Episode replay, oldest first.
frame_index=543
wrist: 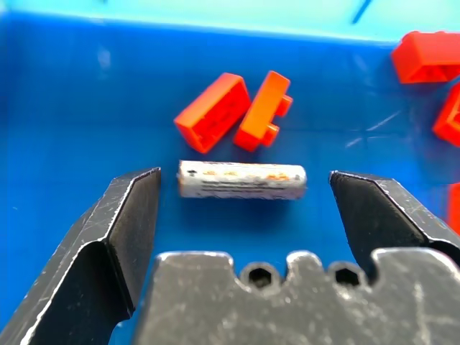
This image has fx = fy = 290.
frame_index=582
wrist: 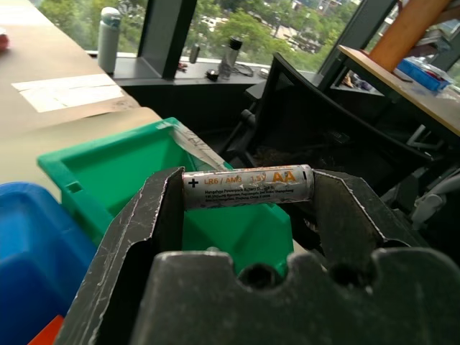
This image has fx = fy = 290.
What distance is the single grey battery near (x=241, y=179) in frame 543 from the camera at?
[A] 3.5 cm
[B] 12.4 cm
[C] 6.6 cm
B
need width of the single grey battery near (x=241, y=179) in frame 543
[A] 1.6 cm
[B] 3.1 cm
A
